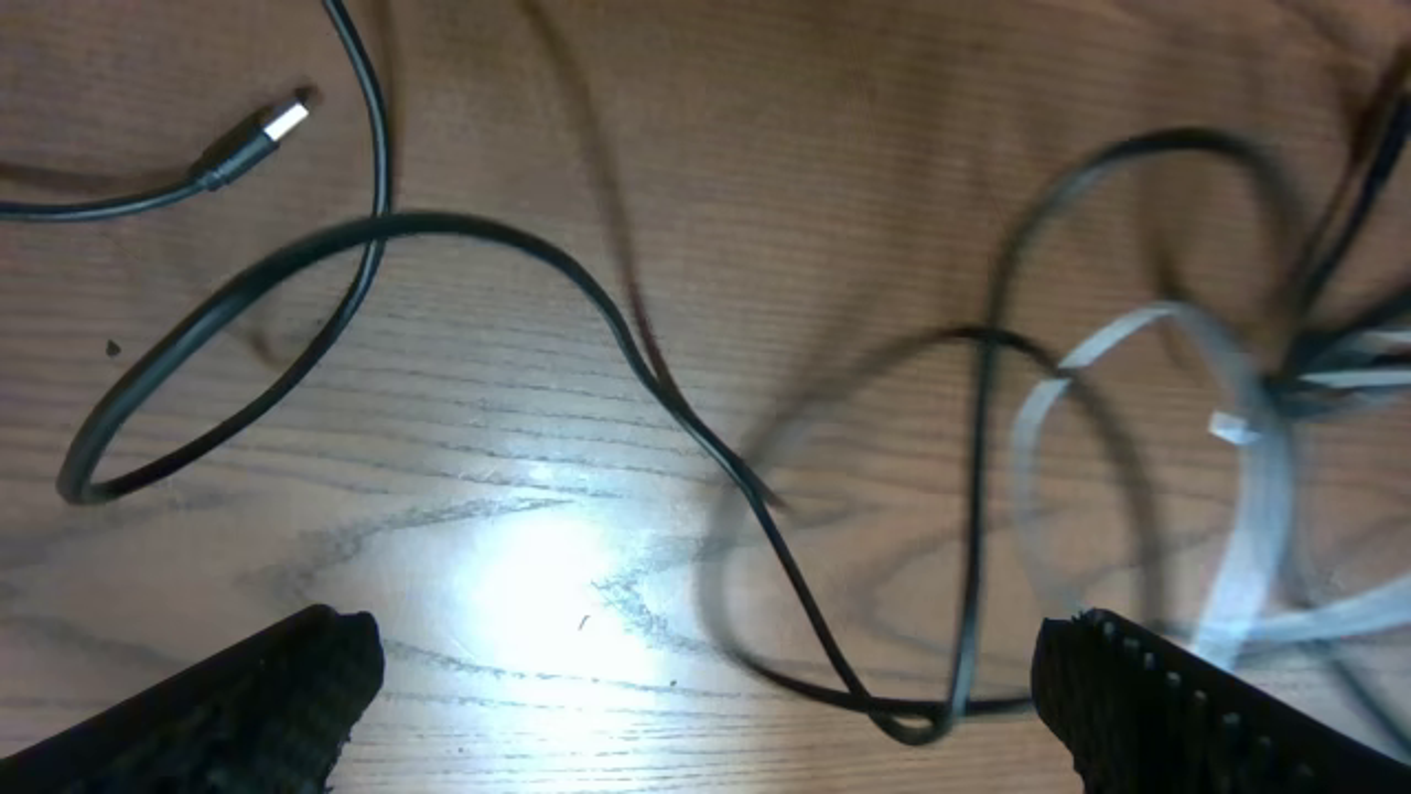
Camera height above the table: 232 millimetres
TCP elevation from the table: 153 millimetres
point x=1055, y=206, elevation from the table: 0 millimetres
